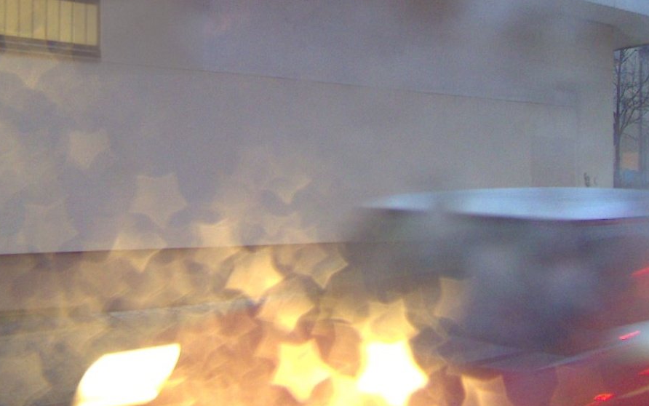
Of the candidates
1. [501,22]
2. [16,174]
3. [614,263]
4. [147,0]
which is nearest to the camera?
[614,263]

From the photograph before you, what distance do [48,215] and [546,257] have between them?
480 cm

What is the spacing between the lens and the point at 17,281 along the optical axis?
6.57 m

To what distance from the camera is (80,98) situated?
22.4ft

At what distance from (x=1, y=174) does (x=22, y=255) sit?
0.76 m

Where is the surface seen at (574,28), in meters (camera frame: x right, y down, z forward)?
(3.87, -2.62, 11.41)

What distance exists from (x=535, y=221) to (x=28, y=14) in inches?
211

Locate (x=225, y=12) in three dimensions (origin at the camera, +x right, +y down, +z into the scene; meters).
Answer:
(-1.10, -2.04, 7.79)

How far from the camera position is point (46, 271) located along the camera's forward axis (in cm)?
675

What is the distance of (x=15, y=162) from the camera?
6.50m

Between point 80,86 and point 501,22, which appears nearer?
point 80,86

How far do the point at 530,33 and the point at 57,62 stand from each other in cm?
703

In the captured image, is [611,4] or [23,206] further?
[611,4]

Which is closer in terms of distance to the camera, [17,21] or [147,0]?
[17,21]

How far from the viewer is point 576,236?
10.4 ft

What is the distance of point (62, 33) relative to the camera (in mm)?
6842

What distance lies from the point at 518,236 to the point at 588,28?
888 centimetres

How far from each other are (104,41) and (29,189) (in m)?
1.63

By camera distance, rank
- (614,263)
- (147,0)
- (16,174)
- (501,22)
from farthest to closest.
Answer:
(501,22) > (147,0) > (16,174) > (614,263)

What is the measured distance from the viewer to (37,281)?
6.69 meters

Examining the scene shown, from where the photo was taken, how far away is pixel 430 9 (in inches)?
378

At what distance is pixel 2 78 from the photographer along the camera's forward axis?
639 centimetres

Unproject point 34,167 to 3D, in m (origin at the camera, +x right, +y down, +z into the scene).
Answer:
(-2.76, -0.32, 6.60)
